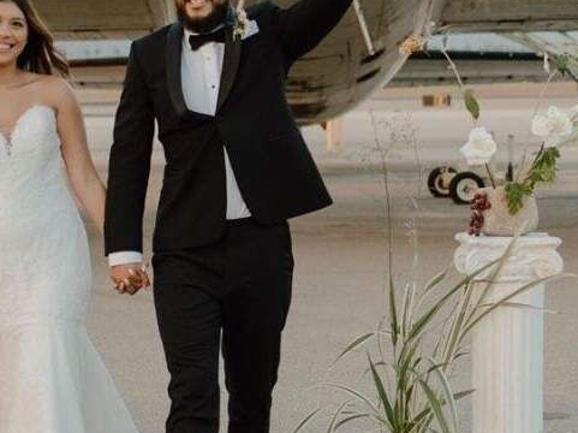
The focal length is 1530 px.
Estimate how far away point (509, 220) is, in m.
4.58
